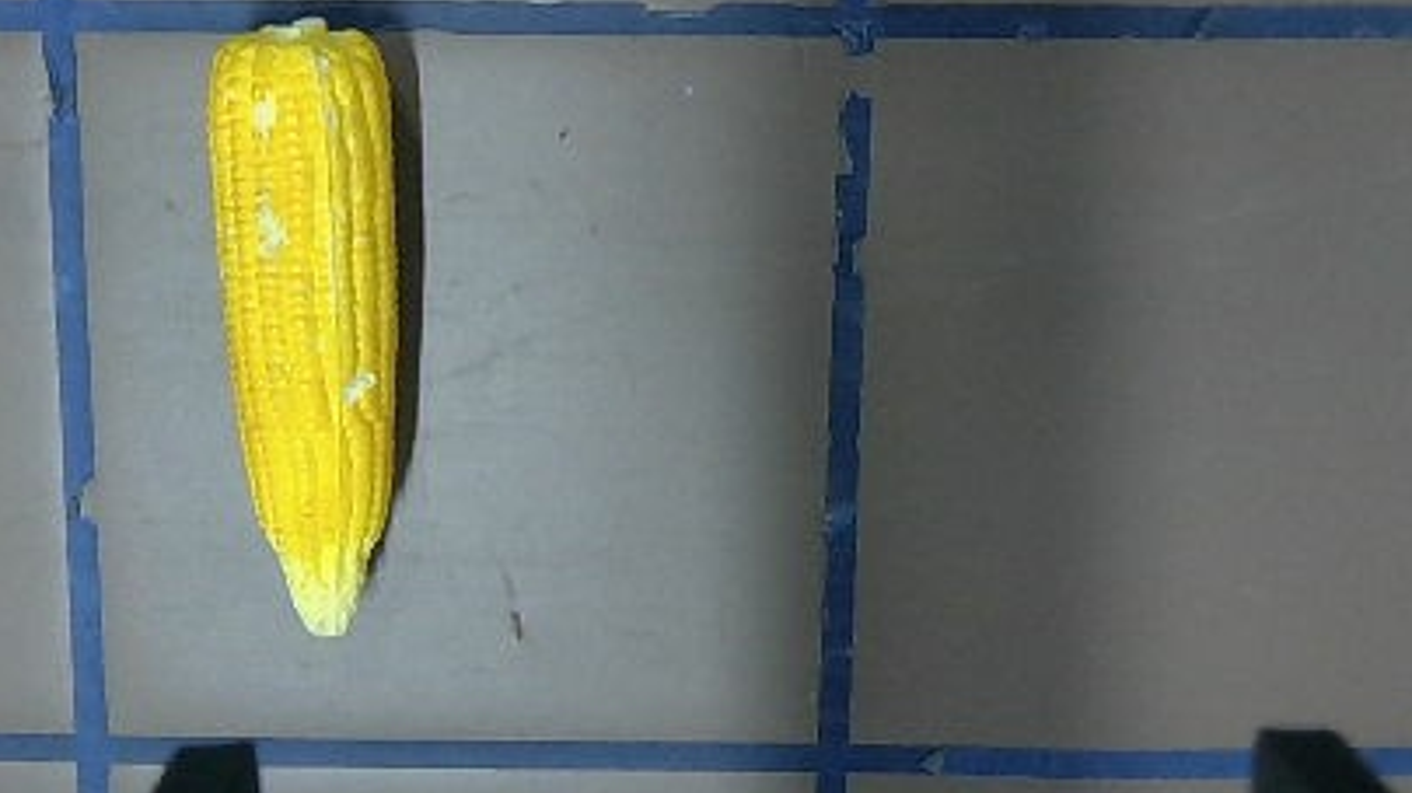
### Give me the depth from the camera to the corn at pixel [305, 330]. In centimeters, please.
Estimated at 39.5 cm.

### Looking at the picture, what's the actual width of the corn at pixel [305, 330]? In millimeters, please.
Close to 42 mm.

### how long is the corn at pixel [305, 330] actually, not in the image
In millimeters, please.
About 161 mm, I think.

